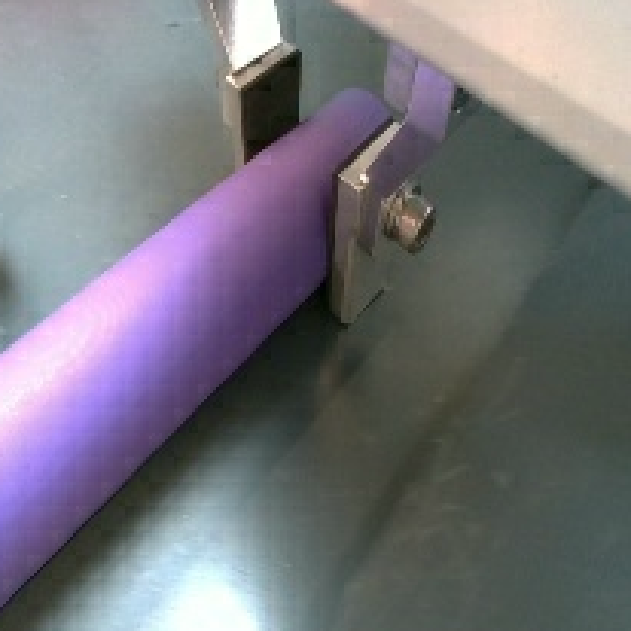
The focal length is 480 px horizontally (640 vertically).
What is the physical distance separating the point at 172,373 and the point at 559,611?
8.3 centimetres

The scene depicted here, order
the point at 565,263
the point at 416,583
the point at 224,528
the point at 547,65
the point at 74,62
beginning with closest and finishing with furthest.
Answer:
the point at 547,65
the point at 416,583
the point at 224,528
the point at 565,263
the point at 74,62

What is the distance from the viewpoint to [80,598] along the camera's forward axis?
0.099 m

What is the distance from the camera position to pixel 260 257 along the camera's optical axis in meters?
0.118

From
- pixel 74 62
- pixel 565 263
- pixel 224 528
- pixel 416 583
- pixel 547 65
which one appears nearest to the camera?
pixel 547 65

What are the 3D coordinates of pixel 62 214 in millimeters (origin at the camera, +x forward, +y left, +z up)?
(154, 85, 25)

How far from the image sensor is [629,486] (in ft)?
0.262

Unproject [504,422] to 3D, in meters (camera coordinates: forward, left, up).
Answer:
(0.106, -0.041, -0.018)

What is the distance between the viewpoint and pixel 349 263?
133mm

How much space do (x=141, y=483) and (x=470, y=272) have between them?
4.26 inches

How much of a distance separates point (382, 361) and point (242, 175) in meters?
0.055

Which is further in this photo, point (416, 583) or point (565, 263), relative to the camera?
point (565, 263)

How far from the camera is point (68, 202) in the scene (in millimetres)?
157

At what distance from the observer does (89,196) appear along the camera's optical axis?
0.524 feet

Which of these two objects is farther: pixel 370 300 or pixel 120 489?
pixel 370 300

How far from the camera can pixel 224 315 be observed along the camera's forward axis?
11.1cm

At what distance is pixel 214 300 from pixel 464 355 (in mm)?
73

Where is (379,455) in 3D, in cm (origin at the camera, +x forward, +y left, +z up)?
(12.1, -1.6, -2.7)

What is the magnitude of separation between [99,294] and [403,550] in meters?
0.081

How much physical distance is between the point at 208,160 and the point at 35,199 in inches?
2.37

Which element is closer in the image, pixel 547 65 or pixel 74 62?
pixel 547 65

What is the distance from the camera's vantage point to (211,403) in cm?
12.5

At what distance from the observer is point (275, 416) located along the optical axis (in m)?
0.124
